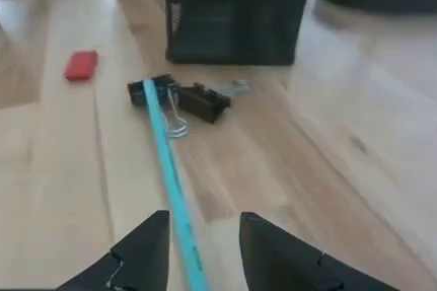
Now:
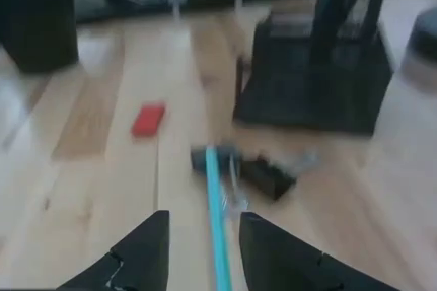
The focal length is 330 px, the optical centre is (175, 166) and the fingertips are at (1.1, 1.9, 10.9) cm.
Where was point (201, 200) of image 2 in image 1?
[144, 127]
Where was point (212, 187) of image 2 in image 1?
[154, 113]
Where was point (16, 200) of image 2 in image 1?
out of view
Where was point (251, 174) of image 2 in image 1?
[189, 102]
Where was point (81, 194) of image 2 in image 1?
[20, 136]
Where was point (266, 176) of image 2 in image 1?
[203, 100]
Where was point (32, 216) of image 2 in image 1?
out of view
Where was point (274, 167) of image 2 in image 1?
[209, 92]
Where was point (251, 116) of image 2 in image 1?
[183, 54]
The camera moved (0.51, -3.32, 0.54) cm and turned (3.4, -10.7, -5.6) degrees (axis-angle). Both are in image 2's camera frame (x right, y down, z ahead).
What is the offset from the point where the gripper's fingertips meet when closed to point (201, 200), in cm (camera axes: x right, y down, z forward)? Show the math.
In image 1: (144, 127)
Lens distortion: small
With the camera's turn undone = (144, 127) rotated by (-3.4, 10.7, 5.6) degrees = (209, 147)
Shift in y = 147 - 200 = -53 px
Pixels from centre = 147 - 166 = -19 px
Depth = (focal length × move down - pixels from centre × move ahead) / shift = (330 × (-3.32) - (-19) × 0.54) / (-53) = (-1095.6 - (-10.26)) / (-53) = -1085.34 / (-53) = 20.5 cm
Right of the camera = (x - centre x) × depth / focal length = (201 - 175) × 20.5 / 330 = 1.6 cm
Down from the camera = (y - centre y) × depth / focal length = (200 - 166) × 20.5 / 330 = 2.1 cm
From the fingertips = (right, down, depth) - fingertips = (1.6, 2.1, 20.5) - (1.1, 1.9, 10.9) = (0.5, 0.2, 9.6) cm
Is that point where the fingertips would close? no
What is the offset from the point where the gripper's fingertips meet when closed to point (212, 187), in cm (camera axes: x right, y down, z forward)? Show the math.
In image 1: (154, 113)
Lens distortion: small
With the camera's turn undone = (154, 113) rotated by (-3.4, 10.7, 5.6) degrees = (220, 134)
Shift in y = 134 - 187 = -53 px
Pixels from centre = 134 - 166 = -32 px
Depth = (focal length × move down - pixels from centre × move ahead) / shift = (330 × (-3.32) - (-32) × 0.54) / (-53) = (-1095.6 - (-17.28)) / (-53) = -1078.32 / (-53) = 20.3 cm
Right of the camera = (x - centre x) × depth / focal length = (212 - 175) × 20.3 / 330 = 2.3 cm
Down from the camera = (y - centre y) × depth / focal length = (187 - 166) × 20.3 / 330 = 1.3 cm
From the fingertips = (right, down, depth) - fingertips = (2.3, 1.3, 20.3) - (1.1, 1.9, 10.9) = (1.2, -0.6, 9.4) cm
Is that point where the fingertips would close? no
